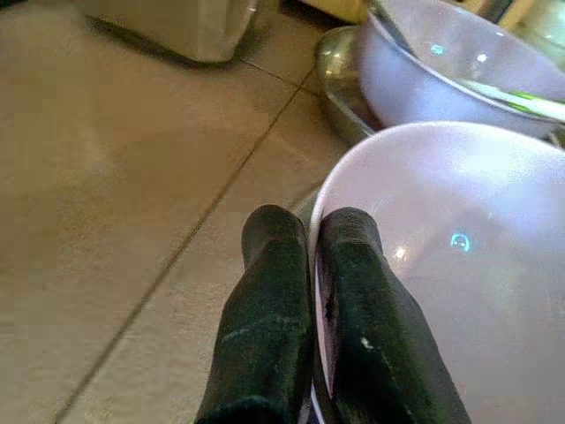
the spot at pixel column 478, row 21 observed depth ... 10.3 in
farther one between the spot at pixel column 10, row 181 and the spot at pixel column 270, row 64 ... the spot at pixel column 270, row 64
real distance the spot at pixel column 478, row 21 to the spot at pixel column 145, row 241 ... 10.9 in
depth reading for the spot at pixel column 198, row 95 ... 9.0 in
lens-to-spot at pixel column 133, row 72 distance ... 9.0 in
